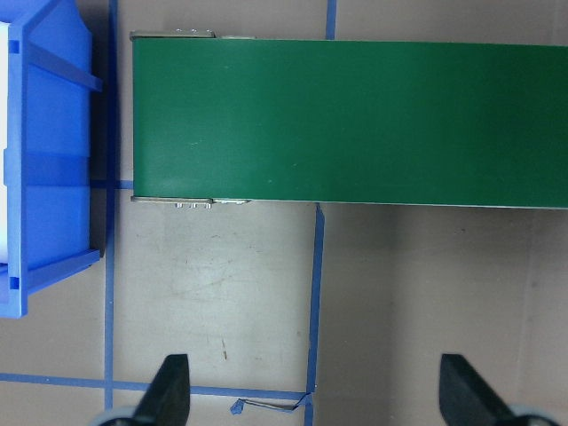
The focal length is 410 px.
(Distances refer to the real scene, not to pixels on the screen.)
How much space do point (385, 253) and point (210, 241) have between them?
7.87 inches

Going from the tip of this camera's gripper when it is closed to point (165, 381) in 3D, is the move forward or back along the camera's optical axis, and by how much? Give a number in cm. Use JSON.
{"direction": "back", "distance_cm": 3.6}

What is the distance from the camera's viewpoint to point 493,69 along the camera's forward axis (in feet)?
1.254

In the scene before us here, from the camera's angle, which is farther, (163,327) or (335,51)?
(163,327)

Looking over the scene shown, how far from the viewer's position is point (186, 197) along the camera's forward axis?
39.8cm

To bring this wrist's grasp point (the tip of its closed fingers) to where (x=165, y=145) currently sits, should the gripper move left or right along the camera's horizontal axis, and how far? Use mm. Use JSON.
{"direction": "left", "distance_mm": 128}

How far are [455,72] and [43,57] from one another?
366mm

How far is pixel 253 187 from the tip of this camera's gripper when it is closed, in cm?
25.4

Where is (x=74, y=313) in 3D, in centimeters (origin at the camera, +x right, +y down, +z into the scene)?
(-24.9, 11.7, 48.4)

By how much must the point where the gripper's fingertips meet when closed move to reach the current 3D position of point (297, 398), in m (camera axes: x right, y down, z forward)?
(0.001, 0.158, 0.323)

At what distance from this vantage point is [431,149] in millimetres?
390

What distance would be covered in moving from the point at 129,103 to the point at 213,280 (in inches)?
8.70

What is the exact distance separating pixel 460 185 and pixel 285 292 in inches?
8.68

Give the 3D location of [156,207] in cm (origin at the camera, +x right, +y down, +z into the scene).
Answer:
(-14.8, -0.9, 47.0)

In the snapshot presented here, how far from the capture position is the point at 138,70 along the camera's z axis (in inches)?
15.30

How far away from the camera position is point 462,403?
0.127m

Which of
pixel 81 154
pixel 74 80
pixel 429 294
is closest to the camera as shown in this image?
pixel 74 80

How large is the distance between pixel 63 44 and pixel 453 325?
19.75 inches

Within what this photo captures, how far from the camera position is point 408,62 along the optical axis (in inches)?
15.09

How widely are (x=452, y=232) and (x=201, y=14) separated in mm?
368

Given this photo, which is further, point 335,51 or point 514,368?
point 514,368

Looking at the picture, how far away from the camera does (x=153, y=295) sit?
0.479 meters

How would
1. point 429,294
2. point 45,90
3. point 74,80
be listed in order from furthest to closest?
1. point 429,294
2. point 74,80
3. point 45,90

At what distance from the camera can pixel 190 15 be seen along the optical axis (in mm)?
451

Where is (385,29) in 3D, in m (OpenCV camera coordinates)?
(0.108, -0.201, 0.447)

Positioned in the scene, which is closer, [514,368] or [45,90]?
[45,90]

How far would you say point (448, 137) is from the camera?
15.30 inches
